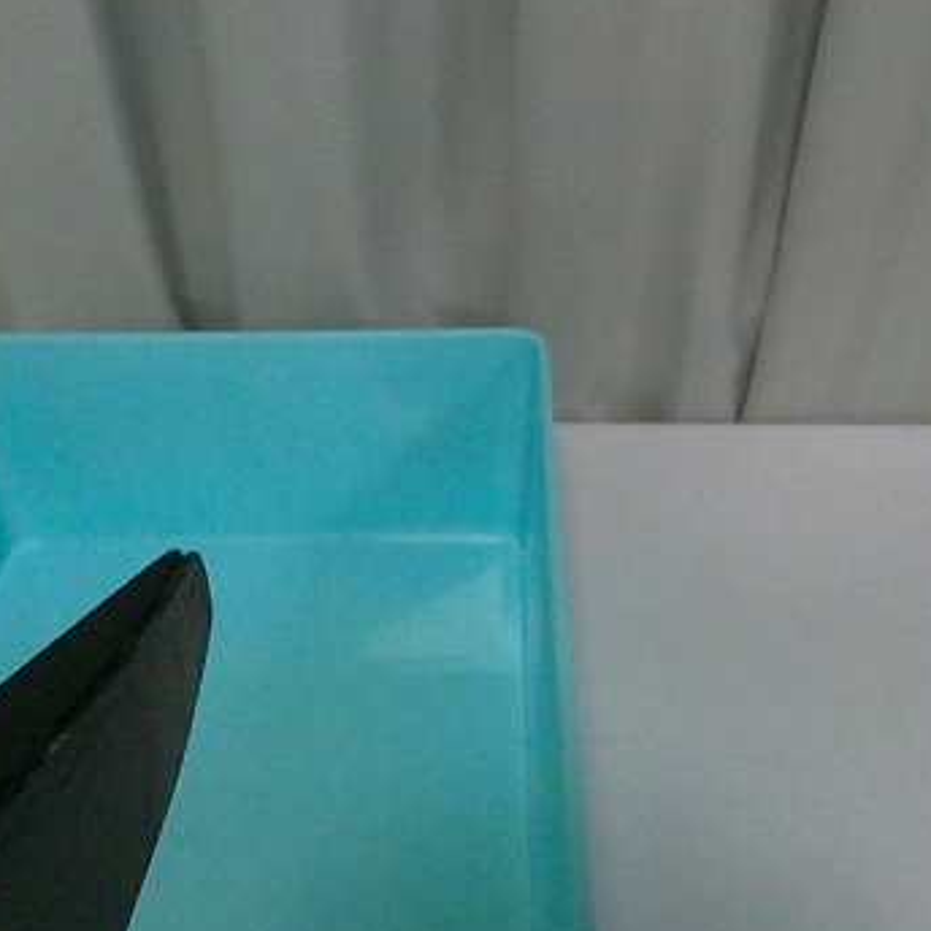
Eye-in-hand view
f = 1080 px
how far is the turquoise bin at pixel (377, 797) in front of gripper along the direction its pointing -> 159 mm.
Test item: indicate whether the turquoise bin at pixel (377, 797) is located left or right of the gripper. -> Left.
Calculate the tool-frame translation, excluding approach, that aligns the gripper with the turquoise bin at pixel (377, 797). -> 60 mm to the left, 248 mm down.
